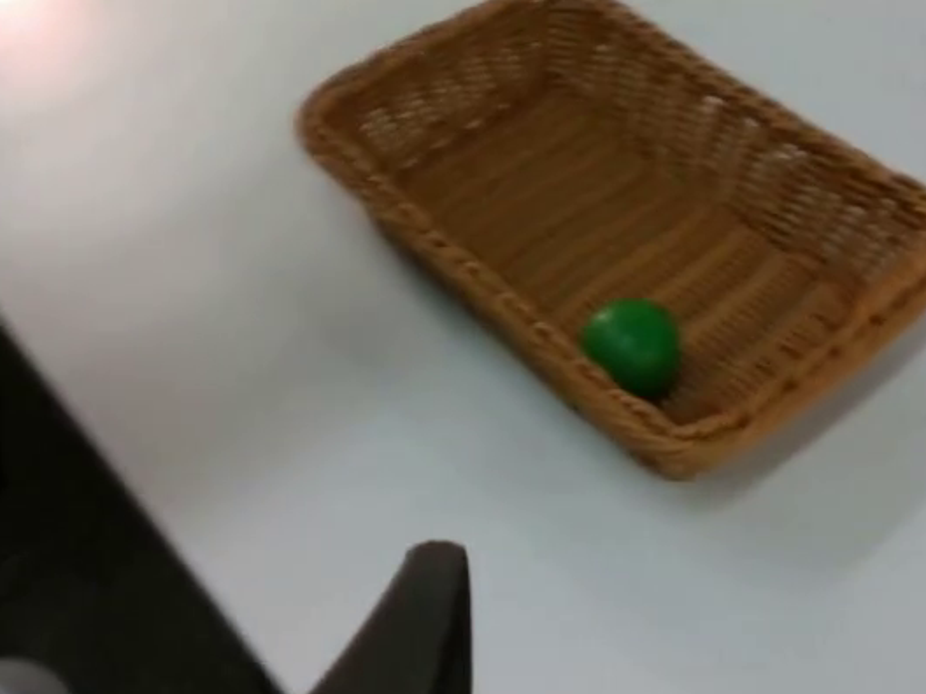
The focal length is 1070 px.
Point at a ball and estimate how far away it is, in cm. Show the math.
Pixel: (630, 344)
Edges: (601, 308), (676, 379)
Span in pixels = sqrt((676 - 601)^2 + (379 - 308)^2) = 103 px
Actual span ≈ 4.3 cm
Distance = focal length * actual span / span in pixels = 1070 * 4.3 / 103 = 44.7 cm
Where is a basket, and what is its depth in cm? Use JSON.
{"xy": [318, 125], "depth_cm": 52.4}
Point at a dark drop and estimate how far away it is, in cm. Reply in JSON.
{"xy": [60, 579], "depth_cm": 123.3}
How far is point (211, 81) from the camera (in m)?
0.651
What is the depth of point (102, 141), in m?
0.617
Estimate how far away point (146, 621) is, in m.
1.195
